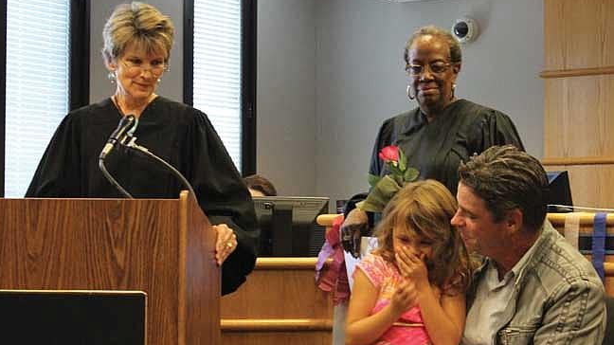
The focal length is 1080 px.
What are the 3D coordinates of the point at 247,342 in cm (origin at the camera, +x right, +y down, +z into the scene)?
(-22, 64, 405)

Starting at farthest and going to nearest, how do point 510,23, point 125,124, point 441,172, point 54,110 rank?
1. point 510,23
2. point 54,110
3. point 441,172
4. point 125,124

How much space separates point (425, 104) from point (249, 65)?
16.7 feet

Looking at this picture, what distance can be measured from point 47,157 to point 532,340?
1.33 m

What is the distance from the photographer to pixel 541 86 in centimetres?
804

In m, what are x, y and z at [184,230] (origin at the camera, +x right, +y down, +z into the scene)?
(-0.23, 0.11, 2.02)

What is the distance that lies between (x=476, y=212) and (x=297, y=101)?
6.78 m

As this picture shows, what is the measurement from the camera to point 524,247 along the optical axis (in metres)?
2.37

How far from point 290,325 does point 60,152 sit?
4.91ft

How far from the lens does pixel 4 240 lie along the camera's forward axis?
2037mm

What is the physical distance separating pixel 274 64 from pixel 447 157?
5.40 metres

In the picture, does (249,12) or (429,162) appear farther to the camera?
(249,12)

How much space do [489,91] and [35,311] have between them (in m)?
6.61

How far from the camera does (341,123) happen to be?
361 inches

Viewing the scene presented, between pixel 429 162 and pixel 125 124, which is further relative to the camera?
pixel 429 162

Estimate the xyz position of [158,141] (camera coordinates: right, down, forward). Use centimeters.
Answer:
(-38, -8, 276)

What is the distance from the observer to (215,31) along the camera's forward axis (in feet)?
27.3

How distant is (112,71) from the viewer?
9.09ft

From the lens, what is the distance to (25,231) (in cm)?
204

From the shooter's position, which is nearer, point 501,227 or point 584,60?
point 501,227

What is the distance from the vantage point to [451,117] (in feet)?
11.9

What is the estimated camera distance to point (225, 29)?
842 centimetres

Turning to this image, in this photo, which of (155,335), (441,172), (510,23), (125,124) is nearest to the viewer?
(155,335)
